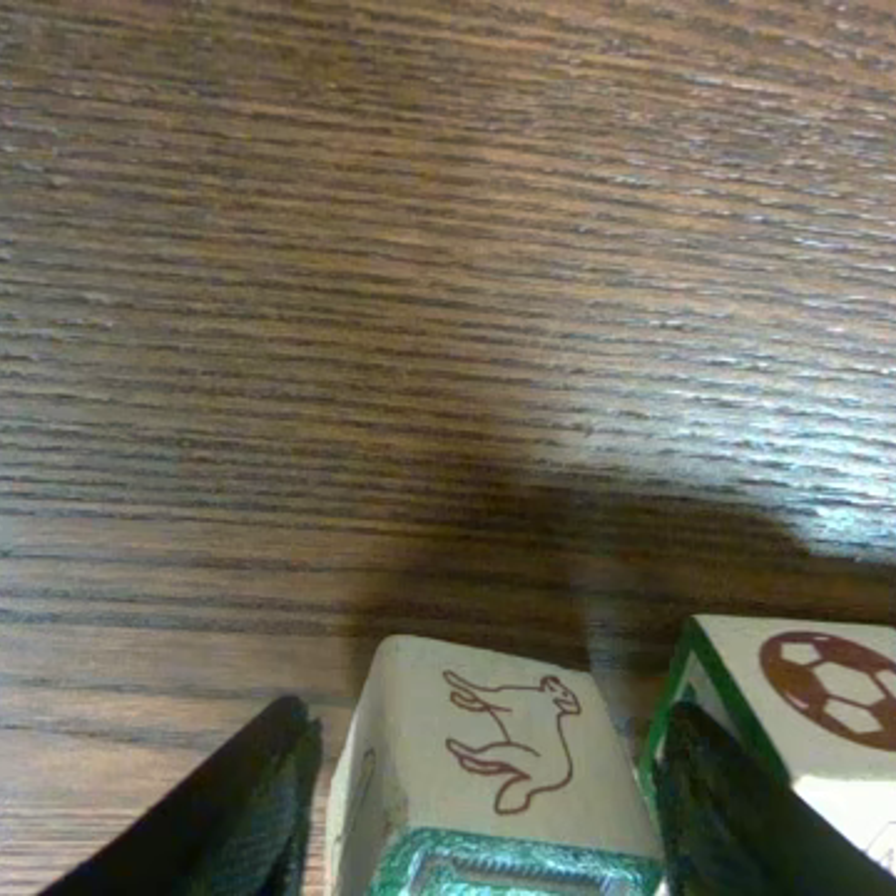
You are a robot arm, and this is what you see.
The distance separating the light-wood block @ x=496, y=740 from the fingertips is 8 mm.
